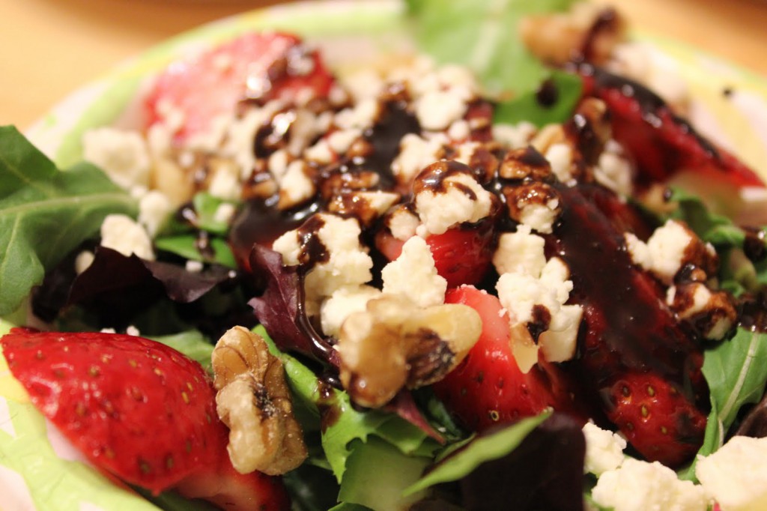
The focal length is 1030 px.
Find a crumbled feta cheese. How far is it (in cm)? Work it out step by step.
Location: (544, 296)
Edge pixels: (521, 234), (568, 359)
Size in pixels = √((568 − 521)² + (359 − 234)²) = 134 px
True size ≈ 1.8 cm
Distance = focal length × true size ÷ size in pixels = 1030 × 1.8 ÷ 134 = 13.8 cm
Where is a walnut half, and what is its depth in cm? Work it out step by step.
Location: (256, 405)
Edge pixels: (231, 328), (276, 474)
Size in pixels = √((276 − 231)² + (474 − 328)²) = 153 px
True size ≈ 2.0 cm
Distance = focal length × true size ÷ size in pixels = 1030 × 2.0 ÷ 153 = 13.5 cm
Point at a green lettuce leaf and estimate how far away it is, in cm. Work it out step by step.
Location: (346, 417)
Edge pixels: (254, 330), (430, 457)
Size in pixels = √((430 − 254)² + (457 − 330)²) = 217 px
True size ≈ 2.8 cm
Distance = focal length × true size ÷ size in pixels = 1030 × 2.8 ÷ 217 = 13.3 cm
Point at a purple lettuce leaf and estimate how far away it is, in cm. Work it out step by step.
Location: (286, 307)
Edge pixels: (254, 246), (332, 365)
Size in pixels = √((332 − 254)² + (365 − 246)²) = 142 px
True size ≈ 1.9 cm
Distance = focal length × true size ÷ size in pixels = 1030 × 1.9 ÷ 142 = 13.8 cm
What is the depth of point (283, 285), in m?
0.14
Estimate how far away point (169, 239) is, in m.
0.17
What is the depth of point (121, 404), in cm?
12.4
